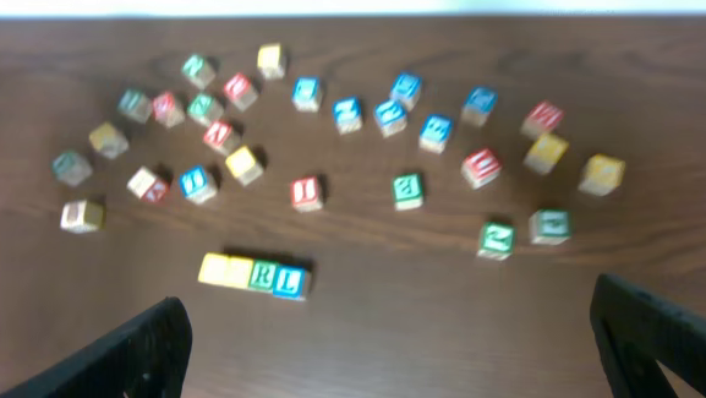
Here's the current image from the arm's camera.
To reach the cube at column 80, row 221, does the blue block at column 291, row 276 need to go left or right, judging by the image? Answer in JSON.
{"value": "left"}
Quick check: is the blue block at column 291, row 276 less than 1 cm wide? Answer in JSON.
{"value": false}
